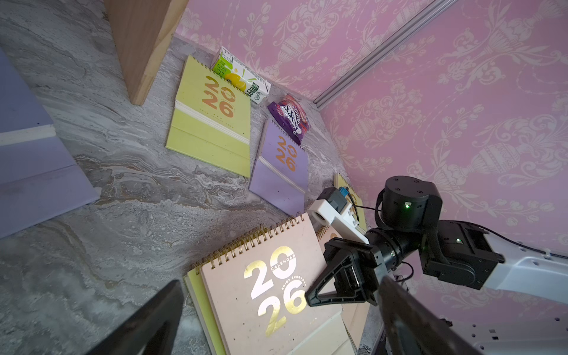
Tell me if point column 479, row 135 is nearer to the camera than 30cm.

no

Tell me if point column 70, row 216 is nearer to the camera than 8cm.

no

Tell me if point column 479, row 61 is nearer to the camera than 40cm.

no

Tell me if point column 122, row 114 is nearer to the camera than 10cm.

no

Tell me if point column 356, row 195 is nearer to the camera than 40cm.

no

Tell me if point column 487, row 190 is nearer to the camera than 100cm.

yes

